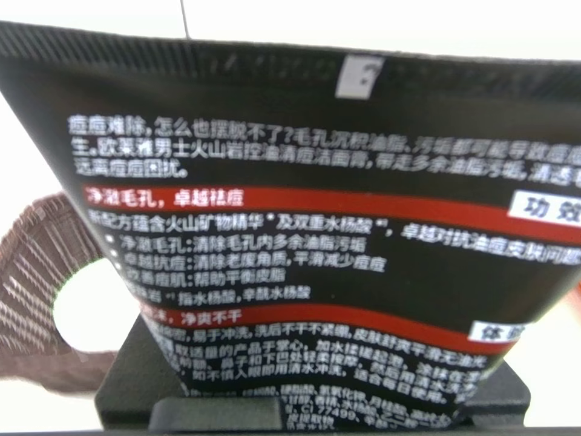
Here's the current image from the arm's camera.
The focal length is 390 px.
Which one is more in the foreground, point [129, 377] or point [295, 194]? Point [295, 194]
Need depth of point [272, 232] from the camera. 7.0cm
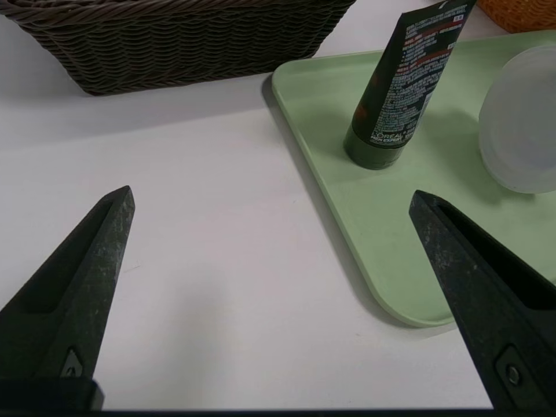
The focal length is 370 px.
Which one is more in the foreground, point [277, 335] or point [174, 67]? Point [277, 335]
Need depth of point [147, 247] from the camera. 25.0cm
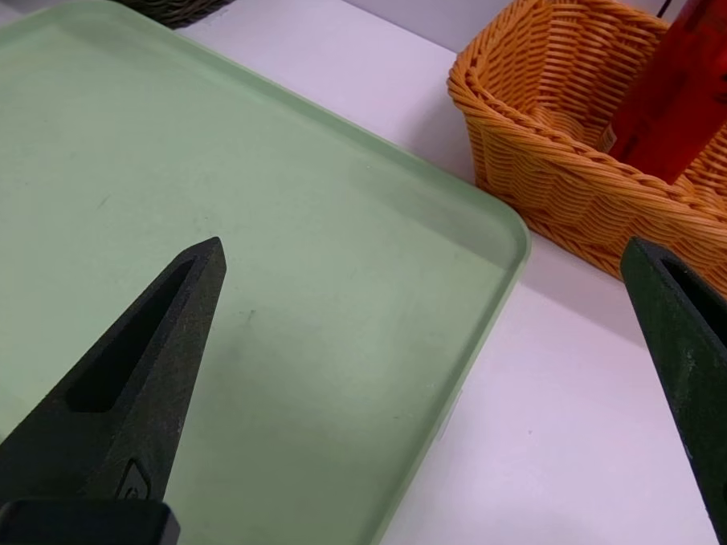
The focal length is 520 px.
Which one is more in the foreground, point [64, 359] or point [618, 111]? Point [64, 359]
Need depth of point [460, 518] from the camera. 22.3cm
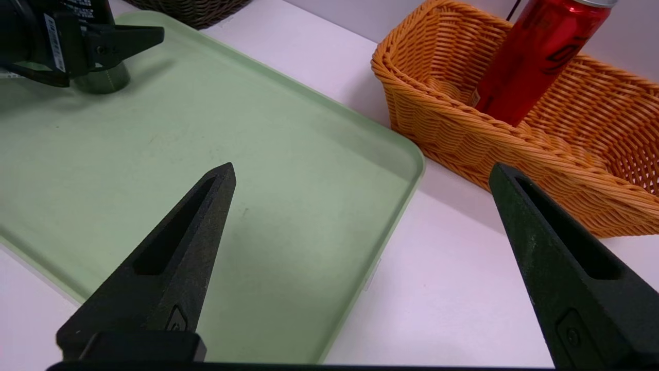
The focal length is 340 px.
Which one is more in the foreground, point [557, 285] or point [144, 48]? Point [557, 285]
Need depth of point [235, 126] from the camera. 31.9cm
